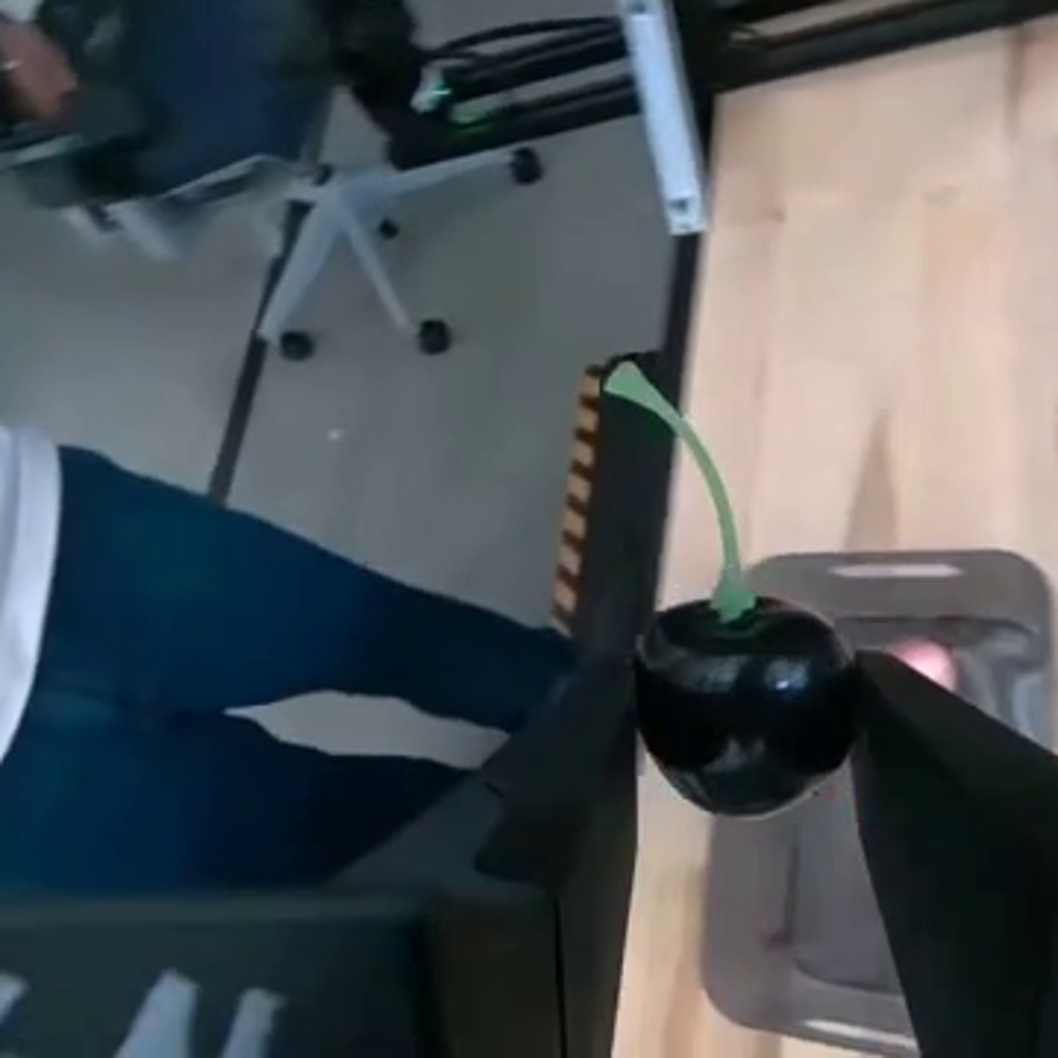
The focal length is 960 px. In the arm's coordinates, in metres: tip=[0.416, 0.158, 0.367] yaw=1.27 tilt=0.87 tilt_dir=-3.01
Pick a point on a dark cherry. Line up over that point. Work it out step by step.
Dark cherry: at (747, 680)
Going straight down, the gripper lands at: (757, 692)
Offset right in the image ≈ 0.003 m
Offset up in the image ≈ -0.001 m
Image right, in the arm's axes = (cos(yaw), sin(yaw)) = (cos(1.27), sin(1.27)) = (0.296, 0.955)
Image up, in the arm's axes = (-sin(yaw), cos(yaw)) = (-0.955, 0.296)
Move = offset right × image right + offset up × image up = 0.003 × (0.296, 0.955) + (-0.001) × (-0.955, 0.296) = (0.002, 0.003) m
Target = tip + move = (0.416, 0.158) + (0.002, 0.003) = (0.418, 0.161) m
Distance to move = √(0.002² + 0.003²) = 0.004 m
Lined up to begin with (within 0.02 m)? 0.004 < 0.02, so yes
